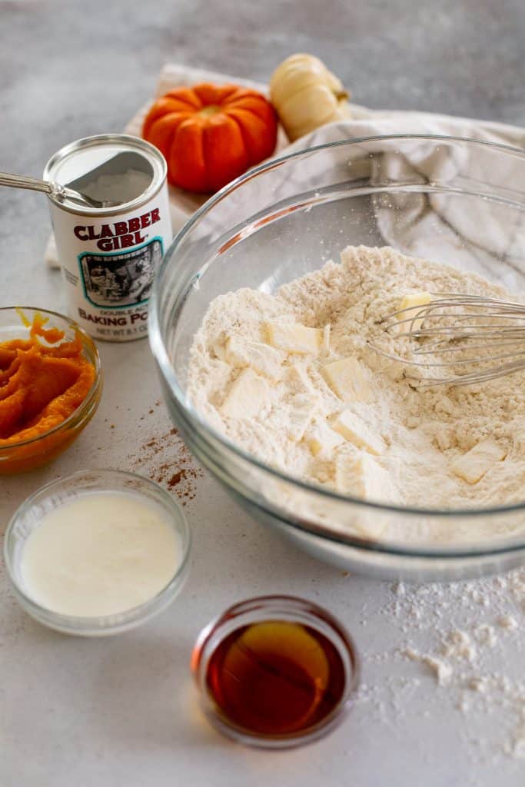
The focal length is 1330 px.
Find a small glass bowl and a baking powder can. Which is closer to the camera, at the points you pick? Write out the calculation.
Small glass bowl: at (274, 615), depth ≈ 58.8 cm
Baking powder can: at (111, 233), depth ≈ 67.9 cm
Depths: 58.8 < 67.9
Closer: small glass bowl
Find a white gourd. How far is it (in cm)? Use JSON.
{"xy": [307, 95], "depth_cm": 80.9}
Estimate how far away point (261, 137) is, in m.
0.805
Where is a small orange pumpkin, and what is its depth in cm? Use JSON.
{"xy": [210, 134], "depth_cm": 79.2}
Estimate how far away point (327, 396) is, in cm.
65.0
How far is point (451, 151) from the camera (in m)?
0.719
